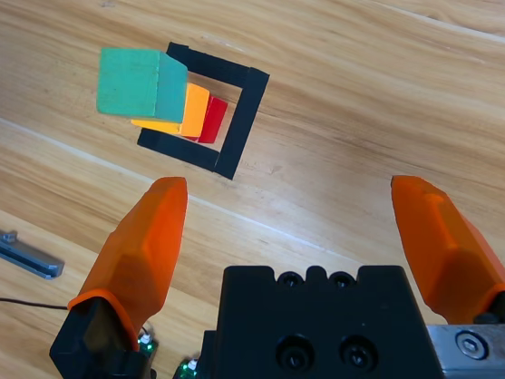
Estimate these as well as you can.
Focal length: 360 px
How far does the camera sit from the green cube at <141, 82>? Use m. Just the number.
0.213

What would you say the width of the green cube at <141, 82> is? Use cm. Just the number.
5.3

